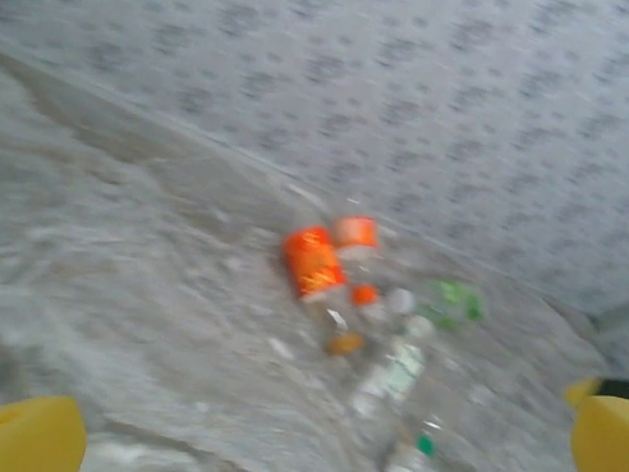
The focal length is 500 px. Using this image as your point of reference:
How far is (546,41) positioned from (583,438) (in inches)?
23.08

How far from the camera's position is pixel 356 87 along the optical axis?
62.8 centimetres

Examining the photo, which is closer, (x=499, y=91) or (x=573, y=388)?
(x=573, y=388)

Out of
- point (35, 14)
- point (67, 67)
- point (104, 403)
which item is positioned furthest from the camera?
point (67, 67)

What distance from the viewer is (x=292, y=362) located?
0.562 meters

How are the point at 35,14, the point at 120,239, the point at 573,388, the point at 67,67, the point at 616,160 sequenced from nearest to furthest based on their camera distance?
1. the point at 573,388
2. the point at 120,239
3. the point at 35,14
4. the point at 67,67
5. the point at 616,160

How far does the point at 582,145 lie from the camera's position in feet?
2.231

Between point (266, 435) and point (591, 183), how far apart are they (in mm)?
584

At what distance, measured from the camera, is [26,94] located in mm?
563

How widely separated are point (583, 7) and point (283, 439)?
558mm

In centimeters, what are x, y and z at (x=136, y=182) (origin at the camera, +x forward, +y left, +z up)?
(57.9, 20.5, 6.2)

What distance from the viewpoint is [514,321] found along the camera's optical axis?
2.736 feet

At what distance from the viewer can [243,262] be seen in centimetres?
60.0

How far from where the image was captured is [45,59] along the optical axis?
0.609 meters

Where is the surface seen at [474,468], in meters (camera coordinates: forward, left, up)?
(0.620, -0.200, -0.291)

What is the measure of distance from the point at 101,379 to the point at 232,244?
217 millimetres

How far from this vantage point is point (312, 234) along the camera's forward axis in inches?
23.55

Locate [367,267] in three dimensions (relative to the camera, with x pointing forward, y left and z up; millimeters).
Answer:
(704, -75, -45)

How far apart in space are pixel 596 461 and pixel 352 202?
69.6cm

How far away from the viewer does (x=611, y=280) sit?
91.9cm

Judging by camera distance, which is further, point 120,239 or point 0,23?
point 0,23

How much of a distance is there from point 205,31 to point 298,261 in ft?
0.945

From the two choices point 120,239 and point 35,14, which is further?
point 35,14
